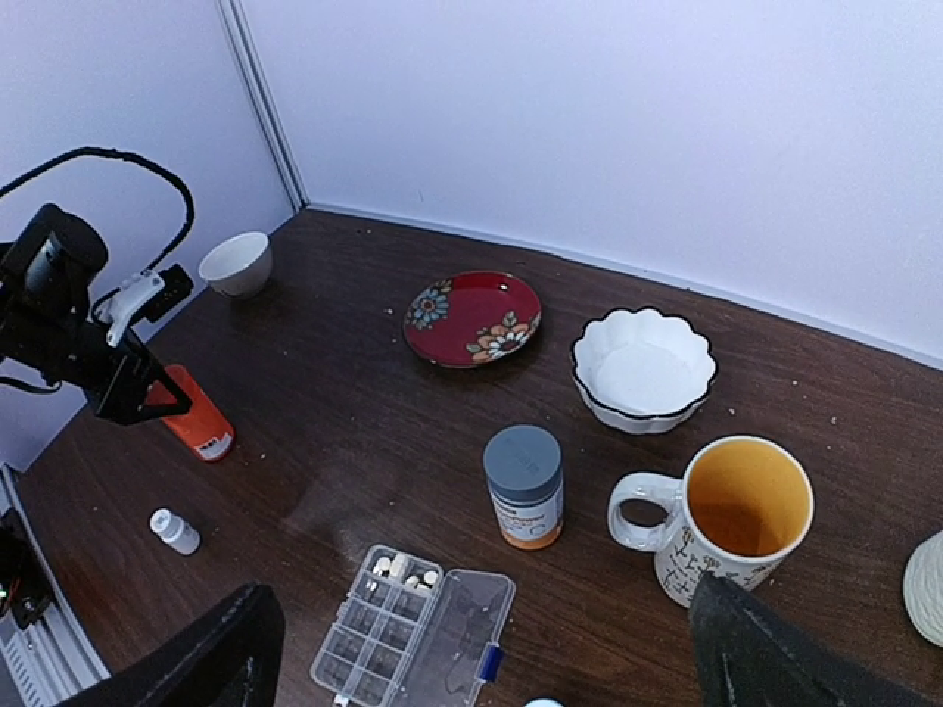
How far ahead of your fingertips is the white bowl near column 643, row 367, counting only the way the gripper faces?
The white bowl near column 643, row 367: 14.8 in.
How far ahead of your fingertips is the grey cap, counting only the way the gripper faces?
The grey cap: 8.1 in.
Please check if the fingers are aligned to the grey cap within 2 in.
no
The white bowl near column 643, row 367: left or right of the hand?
Right, judging by the image.
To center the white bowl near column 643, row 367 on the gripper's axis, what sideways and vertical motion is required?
It's 6.4 in right and 4.9 in down in the gripper's frame.
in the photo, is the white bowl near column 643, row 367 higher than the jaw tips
Yes.
